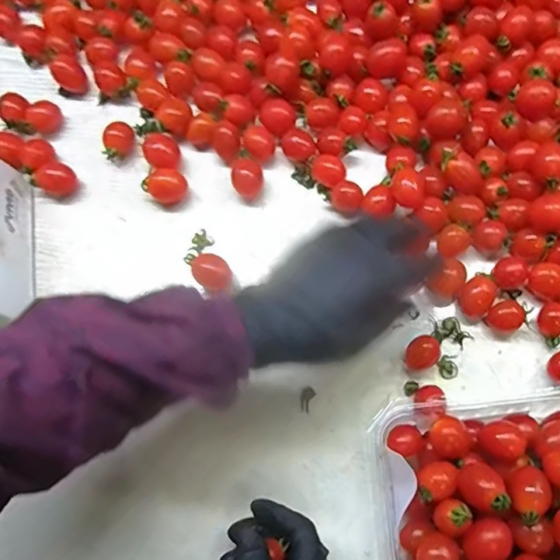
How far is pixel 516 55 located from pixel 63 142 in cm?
42.0

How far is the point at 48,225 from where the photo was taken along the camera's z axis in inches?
20.03

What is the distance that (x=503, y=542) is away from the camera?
291 millimetres

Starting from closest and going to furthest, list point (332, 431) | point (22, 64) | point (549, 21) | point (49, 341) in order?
1. point (49, 341)
2. point (332, 431)
3. point (549, 21)
4. point (22, 64)

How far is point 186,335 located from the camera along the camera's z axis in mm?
292

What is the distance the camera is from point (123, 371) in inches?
11.41

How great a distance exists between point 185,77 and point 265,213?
0.147 meters

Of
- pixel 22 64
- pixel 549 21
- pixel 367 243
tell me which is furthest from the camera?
pixel 22 64

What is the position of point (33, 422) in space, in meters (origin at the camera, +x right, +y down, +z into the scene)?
(-0.123, 0.075, 0.276)

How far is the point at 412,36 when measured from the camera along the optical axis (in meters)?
0.486

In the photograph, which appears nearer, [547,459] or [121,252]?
[547,459]

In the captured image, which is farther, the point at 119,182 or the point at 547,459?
the point at 119,182

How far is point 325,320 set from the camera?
30.4 cm

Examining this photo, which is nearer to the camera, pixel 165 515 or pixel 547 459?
pixel 547 459

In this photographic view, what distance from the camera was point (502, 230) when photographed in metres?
0.400

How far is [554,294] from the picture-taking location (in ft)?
1.231

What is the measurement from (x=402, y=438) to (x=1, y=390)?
0.789 feet

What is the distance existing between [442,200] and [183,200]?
0.224 meters

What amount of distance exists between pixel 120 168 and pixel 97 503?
0.292 m

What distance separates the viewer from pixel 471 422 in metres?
0.345

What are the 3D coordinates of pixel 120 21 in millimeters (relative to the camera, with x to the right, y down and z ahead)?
(-139, -230, 539)

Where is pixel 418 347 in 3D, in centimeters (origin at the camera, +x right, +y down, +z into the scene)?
(10.6, 5.2, 37.9)

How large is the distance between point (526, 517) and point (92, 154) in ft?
1.580
